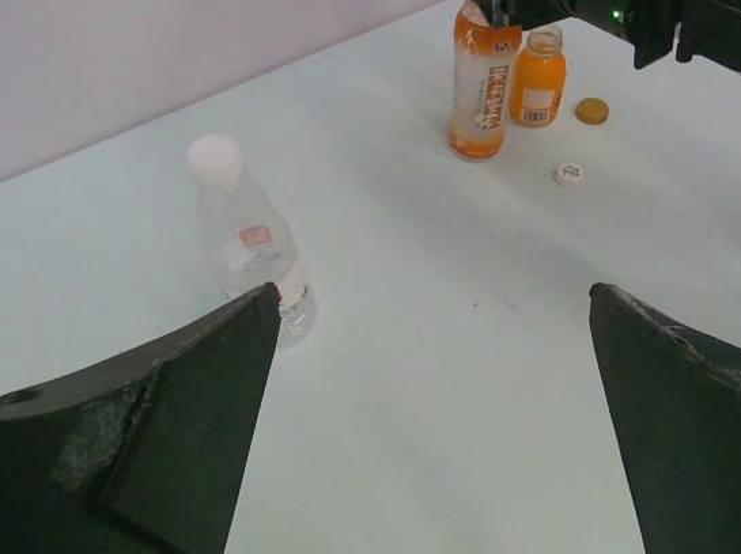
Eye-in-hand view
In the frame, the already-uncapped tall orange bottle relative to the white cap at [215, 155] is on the right.
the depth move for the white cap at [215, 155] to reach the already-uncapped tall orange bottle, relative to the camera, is farther
